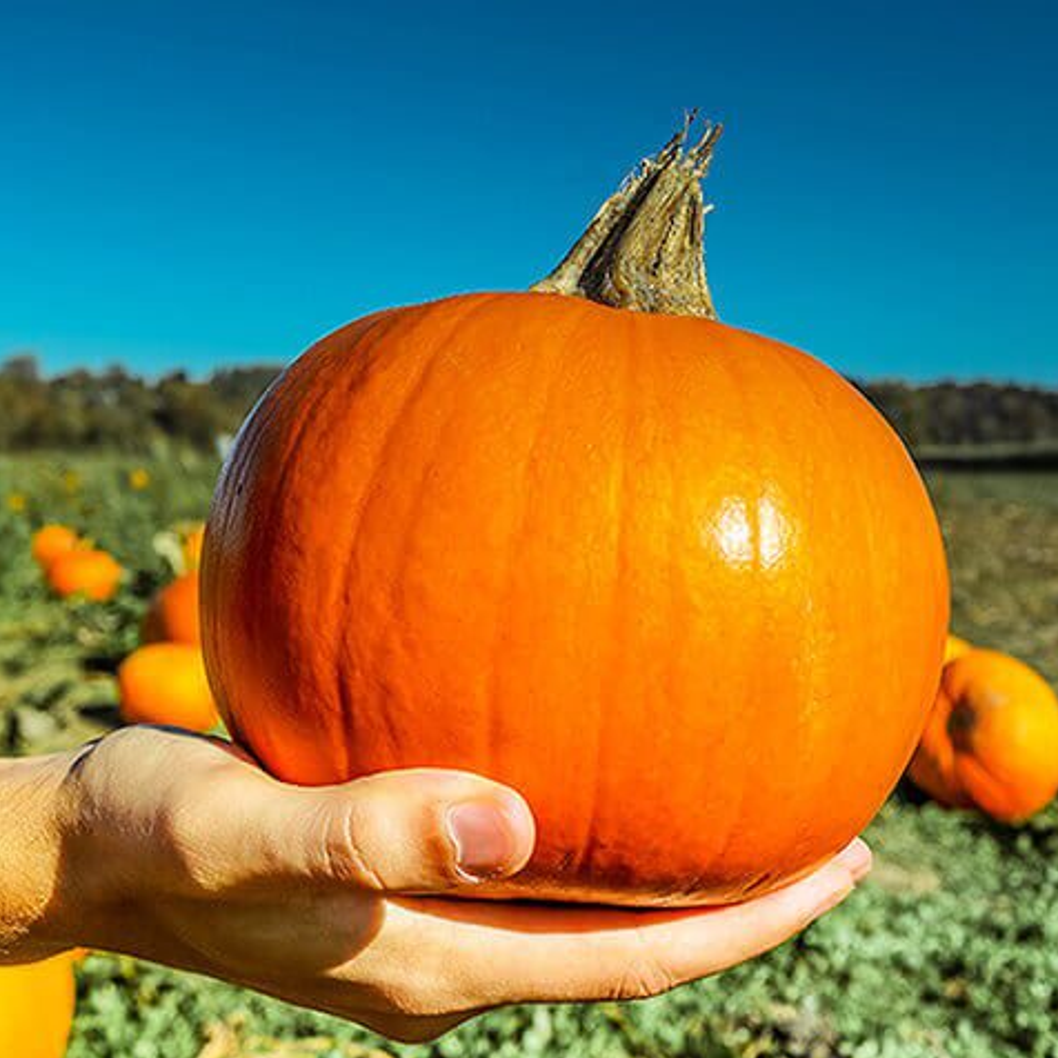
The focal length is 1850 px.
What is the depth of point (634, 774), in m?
0.41
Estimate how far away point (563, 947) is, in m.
0.45
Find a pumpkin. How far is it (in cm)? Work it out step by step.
Position in the image: (583, 572)
Edges: (230, 458), (936, 679)
Size in pixels = sqrt((936 - 230)^2 + (679 - 458)^2) = 740 px
Physical size ≈ 16.8 cm
Distance = focal length * physical size / size in pixels = 1850 * 16.8 / 740 = 42.0 cm
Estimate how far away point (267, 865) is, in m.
0.42
